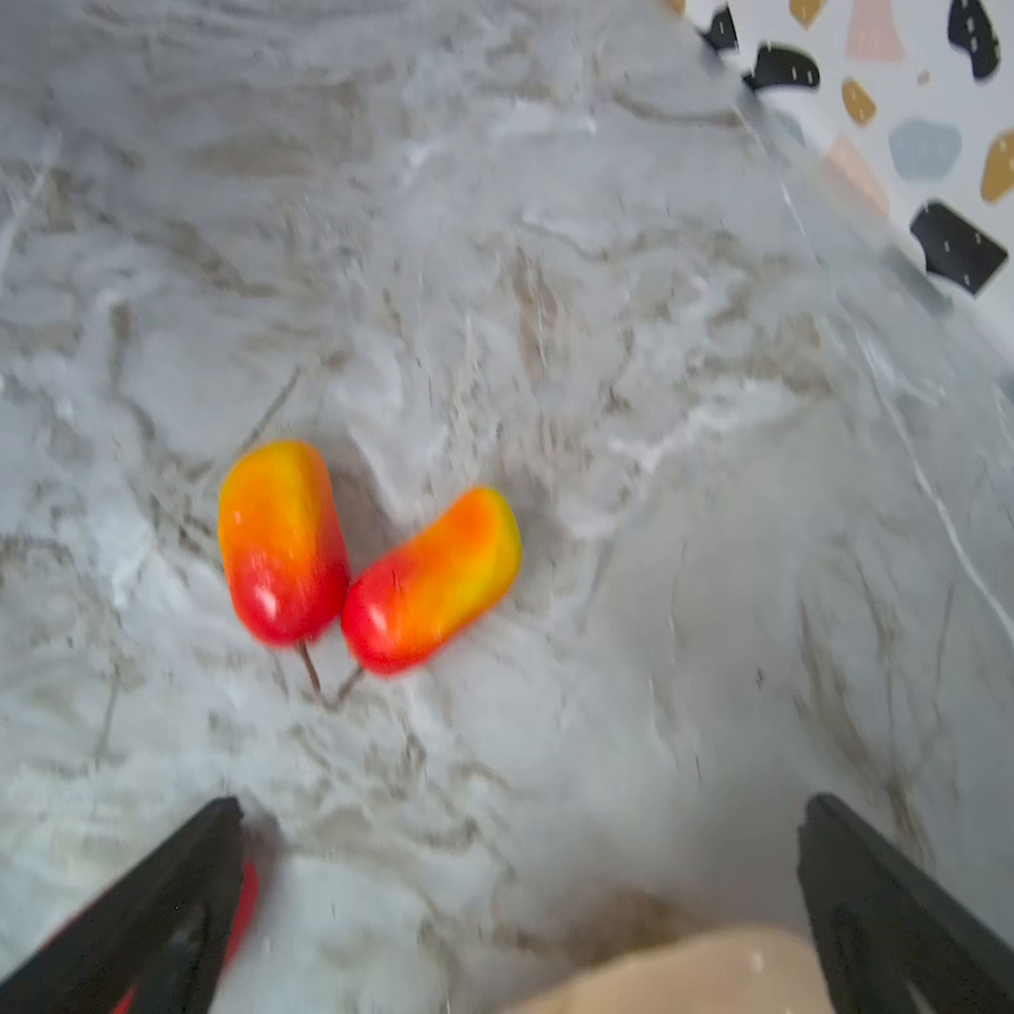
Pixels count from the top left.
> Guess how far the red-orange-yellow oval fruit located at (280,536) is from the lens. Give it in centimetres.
21.3 centimeters
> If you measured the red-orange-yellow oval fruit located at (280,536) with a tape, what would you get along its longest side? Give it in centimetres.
7.4 centimeters
